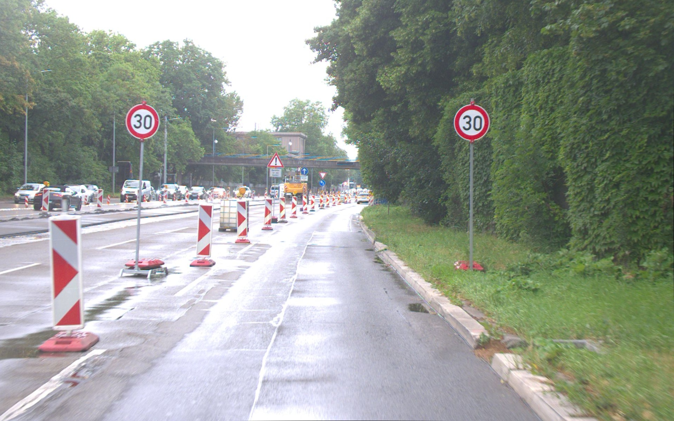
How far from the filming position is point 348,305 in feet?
53.5

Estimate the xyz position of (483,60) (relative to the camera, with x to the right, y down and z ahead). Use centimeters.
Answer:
(457, -447, 3706)

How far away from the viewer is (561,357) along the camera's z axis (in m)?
9.90

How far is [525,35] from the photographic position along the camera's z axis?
107 ft

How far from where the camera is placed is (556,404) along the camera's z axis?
819 centimetres

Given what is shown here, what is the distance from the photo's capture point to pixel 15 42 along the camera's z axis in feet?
239

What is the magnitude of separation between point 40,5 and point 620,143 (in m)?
57.4

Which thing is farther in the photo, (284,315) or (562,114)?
(562,114)

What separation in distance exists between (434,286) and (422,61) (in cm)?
2112

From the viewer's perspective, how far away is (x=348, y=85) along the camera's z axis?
4495 centimetres

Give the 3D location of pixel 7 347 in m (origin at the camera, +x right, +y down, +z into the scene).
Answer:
(-3.11, 1.34, 11.46)

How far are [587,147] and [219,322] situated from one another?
366 inches

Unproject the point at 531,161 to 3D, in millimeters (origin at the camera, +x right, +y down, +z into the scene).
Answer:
(3978, -898, 24360)

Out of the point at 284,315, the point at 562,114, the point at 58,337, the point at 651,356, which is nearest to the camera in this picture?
the point at 651,356

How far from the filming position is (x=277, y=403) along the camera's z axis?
8755 millimetres

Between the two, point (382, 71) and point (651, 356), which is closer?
point (651, 356)

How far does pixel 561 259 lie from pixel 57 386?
1255cm

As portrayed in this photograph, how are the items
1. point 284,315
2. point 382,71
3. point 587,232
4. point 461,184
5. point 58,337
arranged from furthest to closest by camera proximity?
point 382,71 → point 461,184 → point 587,232 → point 284,315 → point 58,337

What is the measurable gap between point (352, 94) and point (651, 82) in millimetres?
25344

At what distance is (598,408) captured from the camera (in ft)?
25.5

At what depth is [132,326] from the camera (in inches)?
533

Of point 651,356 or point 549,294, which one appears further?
point 549,294

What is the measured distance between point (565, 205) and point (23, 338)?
47.8 ft
